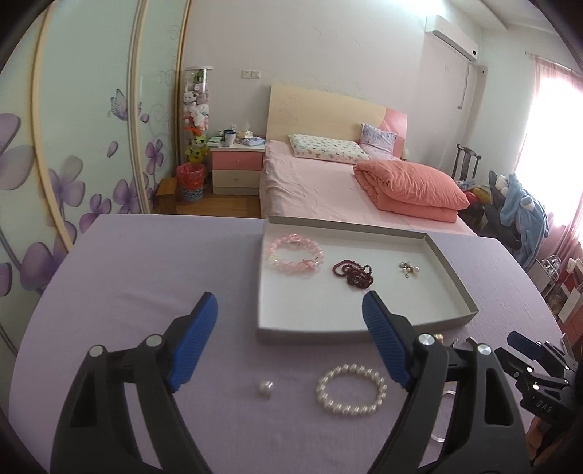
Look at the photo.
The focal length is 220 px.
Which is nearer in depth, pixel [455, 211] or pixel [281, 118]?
Pixel [455, 211].
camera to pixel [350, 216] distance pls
Around 43.1 inches.
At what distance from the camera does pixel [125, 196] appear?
Around 43.6 inches.
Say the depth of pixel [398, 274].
Around 13.4 inches.
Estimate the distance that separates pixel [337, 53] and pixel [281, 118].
Around 35.8 inches.
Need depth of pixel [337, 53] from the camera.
Around 61.7 inches.
